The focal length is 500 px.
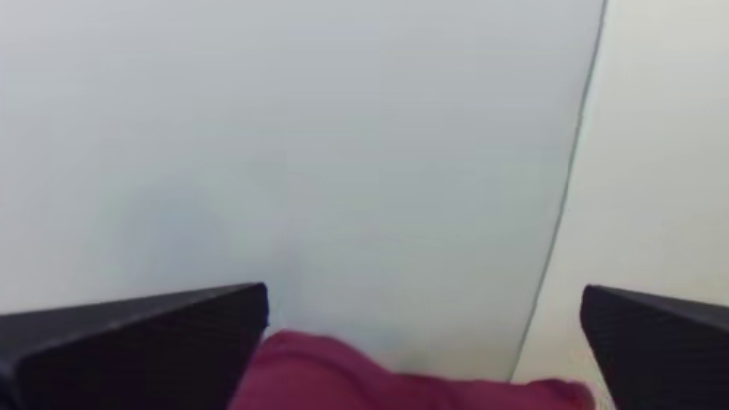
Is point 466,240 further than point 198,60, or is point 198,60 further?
point 466,240

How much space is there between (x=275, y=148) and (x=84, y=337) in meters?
0.37

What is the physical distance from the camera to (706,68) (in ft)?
2.10

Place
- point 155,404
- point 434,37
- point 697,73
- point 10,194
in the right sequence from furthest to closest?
point 697,73
point 434,37
point 10,194
point 155,404

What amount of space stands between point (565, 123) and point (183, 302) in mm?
557

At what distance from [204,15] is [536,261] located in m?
0.50

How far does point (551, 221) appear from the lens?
2.025 ft

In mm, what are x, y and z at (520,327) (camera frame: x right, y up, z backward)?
(220, -179, -684)

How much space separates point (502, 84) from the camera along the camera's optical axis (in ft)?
1.61

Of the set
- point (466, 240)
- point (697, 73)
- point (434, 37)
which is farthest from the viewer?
point (697, 73)

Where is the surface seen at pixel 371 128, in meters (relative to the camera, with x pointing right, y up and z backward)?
(0.005, 0.068, -0.445)

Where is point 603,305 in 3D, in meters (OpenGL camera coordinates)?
(0.047, -0.021, -0.090)

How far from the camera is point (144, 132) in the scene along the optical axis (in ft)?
1.17

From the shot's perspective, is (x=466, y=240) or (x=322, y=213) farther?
(x=466, y=240)

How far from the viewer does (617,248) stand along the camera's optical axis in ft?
2.33

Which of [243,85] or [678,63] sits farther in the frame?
[678,63]

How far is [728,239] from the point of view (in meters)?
0.96

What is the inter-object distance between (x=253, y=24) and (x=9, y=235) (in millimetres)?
264

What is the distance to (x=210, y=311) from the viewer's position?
84 millimetres

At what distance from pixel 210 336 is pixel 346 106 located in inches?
14.11

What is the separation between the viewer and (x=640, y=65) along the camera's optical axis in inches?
22.04

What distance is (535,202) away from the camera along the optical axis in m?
0.59

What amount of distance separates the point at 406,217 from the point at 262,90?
200 mm
